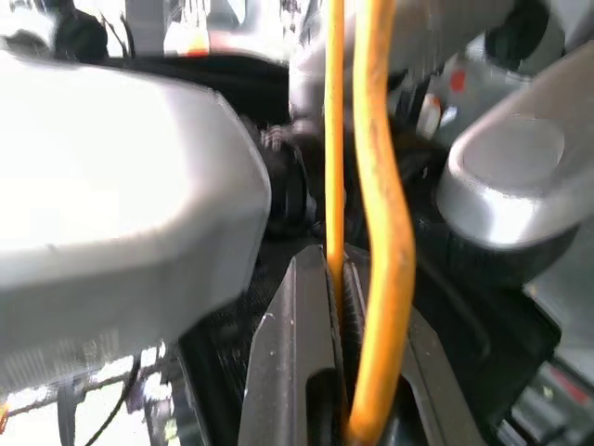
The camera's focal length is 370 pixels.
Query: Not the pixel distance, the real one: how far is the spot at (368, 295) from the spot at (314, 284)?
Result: 0.4 inches
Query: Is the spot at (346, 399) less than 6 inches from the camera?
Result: Yes
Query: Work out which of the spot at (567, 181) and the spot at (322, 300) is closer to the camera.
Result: The spot at (322, 300)
